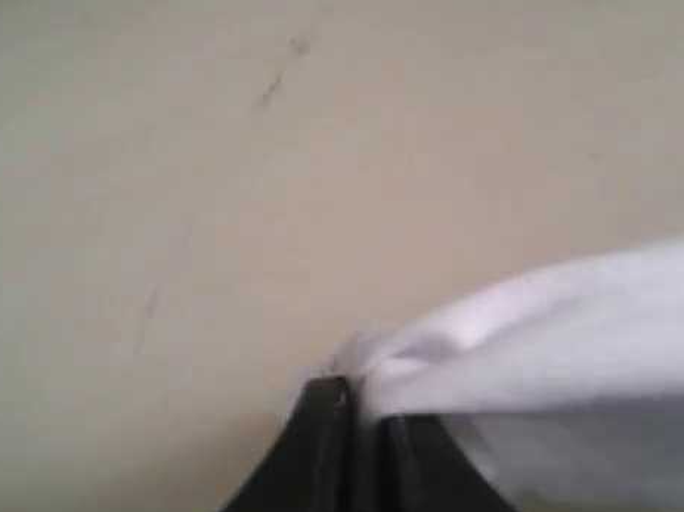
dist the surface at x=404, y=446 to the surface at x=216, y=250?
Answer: They're about 9.9 inches apart.
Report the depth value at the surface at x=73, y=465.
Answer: 12.9 inches or so.
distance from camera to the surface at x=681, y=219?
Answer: It's about 11.4 inches away.
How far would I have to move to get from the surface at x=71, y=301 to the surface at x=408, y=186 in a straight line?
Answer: Best guess: 6.5 inches.
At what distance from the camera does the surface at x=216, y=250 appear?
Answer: Around 13.1 inches.
